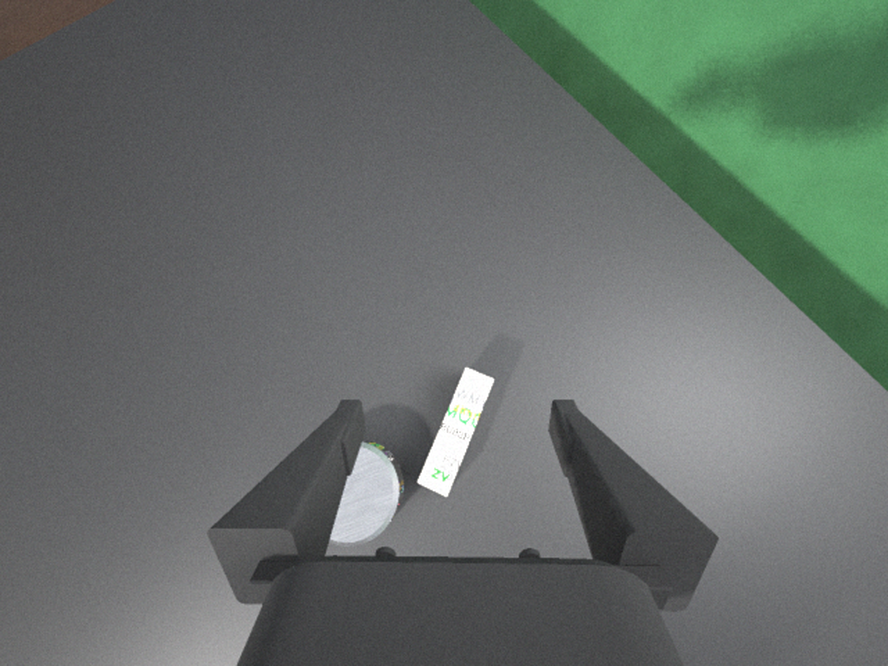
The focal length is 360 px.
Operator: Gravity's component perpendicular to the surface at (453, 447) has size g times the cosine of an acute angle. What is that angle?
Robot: 0 degrees
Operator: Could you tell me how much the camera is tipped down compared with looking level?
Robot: 75 degrees
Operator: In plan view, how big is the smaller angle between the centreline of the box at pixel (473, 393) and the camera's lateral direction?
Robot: 67 degrees
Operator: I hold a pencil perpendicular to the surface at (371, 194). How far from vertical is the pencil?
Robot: 0 degrees
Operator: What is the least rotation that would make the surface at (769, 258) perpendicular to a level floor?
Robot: 0 degrees
